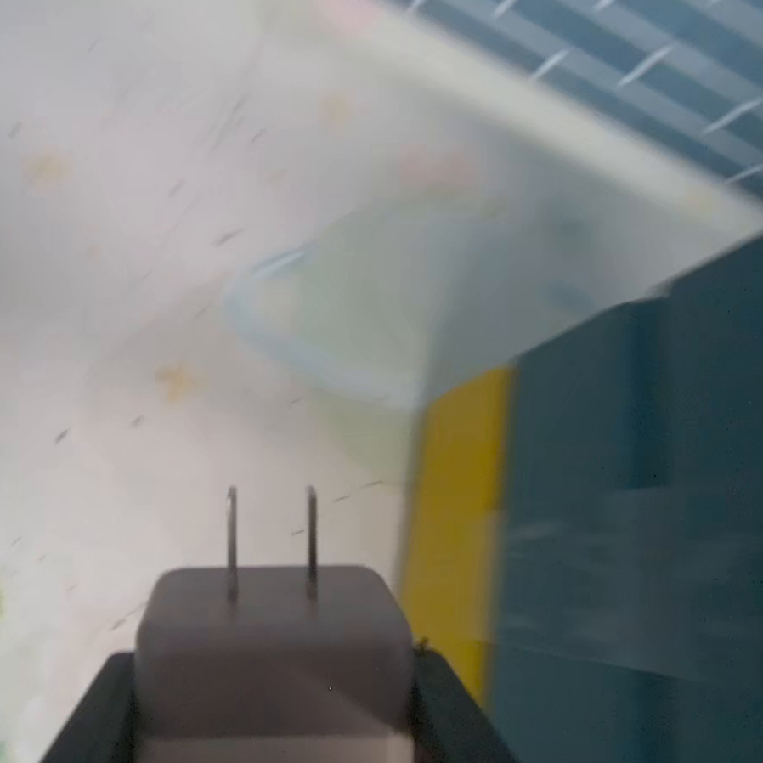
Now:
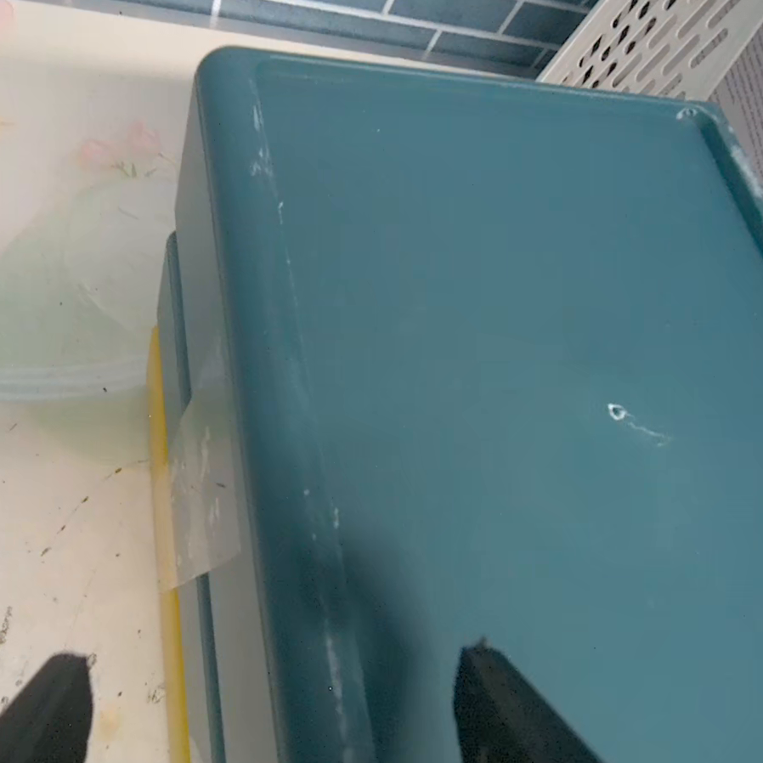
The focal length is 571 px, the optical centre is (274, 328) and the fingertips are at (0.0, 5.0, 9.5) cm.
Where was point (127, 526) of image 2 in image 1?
[374, 540]
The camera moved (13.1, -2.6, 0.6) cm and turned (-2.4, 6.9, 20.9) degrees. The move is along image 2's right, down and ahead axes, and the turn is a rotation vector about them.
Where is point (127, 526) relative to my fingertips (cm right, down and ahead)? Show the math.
In image 1: (374, 540)
Lens distortion: small
Corrected for the turn = (374, 540) rotated by (2.4, -6.9, -20.9) degrees = (367, 474)
Parallax in x = 367 - 127 = 240 px
Pixels from centre = 367 - 274 = 93 px
Depth = (focal length * move right - pixels from centre * move ahead) / parallax = (571 * 13.1 - 93 * 0.6) / 240 = (7480.1 - 55.8) / 240 = 7424.3 / 240 = 30.9 cm
Right of the camera: about -7.9 cm
Down from the camera: about 10.0 cm
Offset = (right, down, depth) - fingertips = (-7.9, 10.0, 30.9) - (0.0, 5.0, 9.5) = (-7.9, 5.0, 21.4) cm
Would the fingertips close on that exact spot? no
